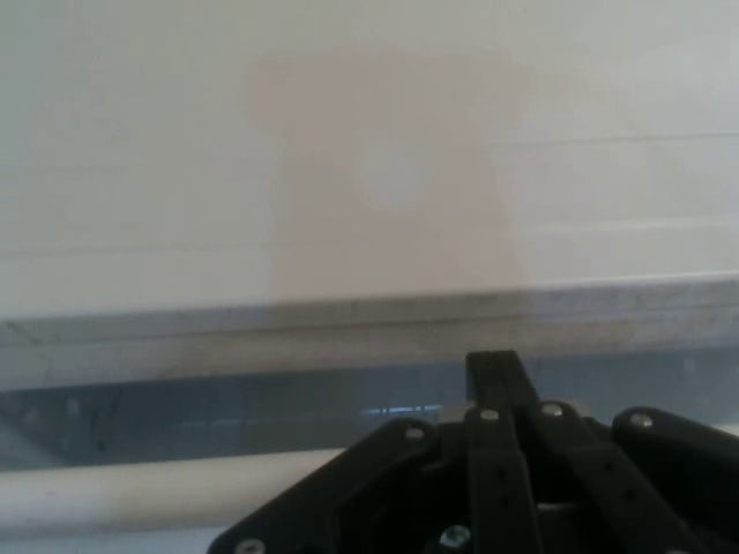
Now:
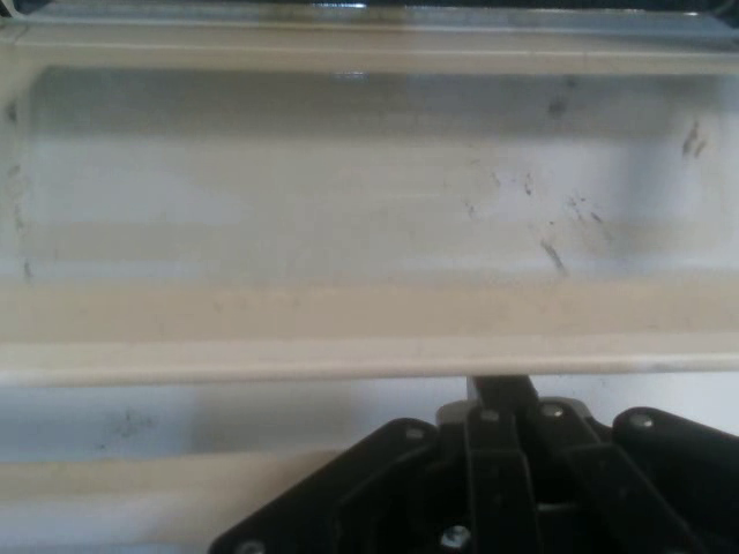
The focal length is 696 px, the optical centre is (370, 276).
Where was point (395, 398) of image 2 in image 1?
out of view
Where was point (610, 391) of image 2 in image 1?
out of view
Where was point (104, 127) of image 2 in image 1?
out of view
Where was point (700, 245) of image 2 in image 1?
out of view
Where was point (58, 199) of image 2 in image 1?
out of view
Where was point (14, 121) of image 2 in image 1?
out of view
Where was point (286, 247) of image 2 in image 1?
out of view
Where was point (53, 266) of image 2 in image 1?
out of view
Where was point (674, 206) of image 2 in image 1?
out of view
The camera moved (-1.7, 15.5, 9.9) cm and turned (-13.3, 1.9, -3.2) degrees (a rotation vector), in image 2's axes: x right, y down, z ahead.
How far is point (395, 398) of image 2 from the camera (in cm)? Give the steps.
Same point in image 1: out of view, so can't triangulate
Estimated depth: about 35.4 cm
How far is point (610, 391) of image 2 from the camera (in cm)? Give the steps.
Same point in image 1: out of view, so can't triangulate
Estimated depth: about 36.2 cm
